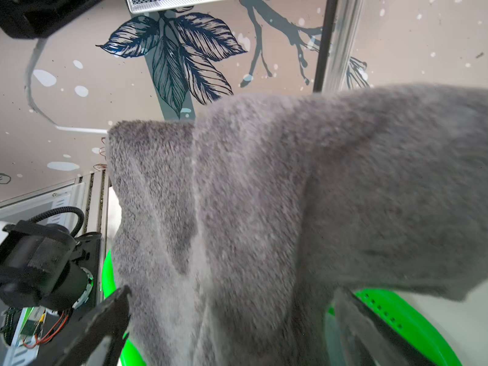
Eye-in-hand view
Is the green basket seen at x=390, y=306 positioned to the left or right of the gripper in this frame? right
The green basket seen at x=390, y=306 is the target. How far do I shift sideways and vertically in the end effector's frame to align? 17.4 cm right and 12.9 cm down
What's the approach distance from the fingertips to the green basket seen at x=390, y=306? 8.3 cm
